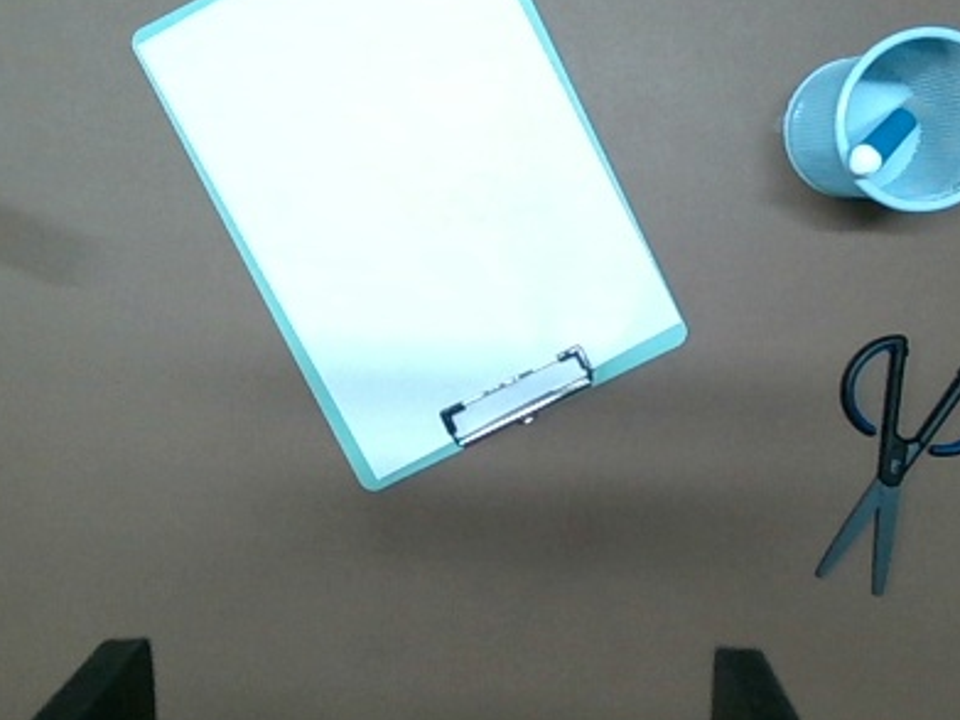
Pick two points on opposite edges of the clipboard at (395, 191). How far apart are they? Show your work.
Real size: about 22.2 cm
Edge pixels: (246, 266), (577, 100)
Apparent size = sqrt((577 - 246)^2 + (266 - 100)^2) = 370 px
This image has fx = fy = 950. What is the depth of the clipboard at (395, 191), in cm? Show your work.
Distance = focal length * real size / apparent size = 950 * 22.2 / 370 = 57.0 cm
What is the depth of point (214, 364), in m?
0.58
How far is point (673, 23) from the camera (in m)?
0.56
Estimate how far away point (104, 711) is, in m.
0.13
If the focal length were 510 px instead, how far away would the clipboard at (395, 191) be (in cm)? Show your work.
Distance = focal length * real size / apparent size = 510 * 22.2 / 370 = 30.6 cm
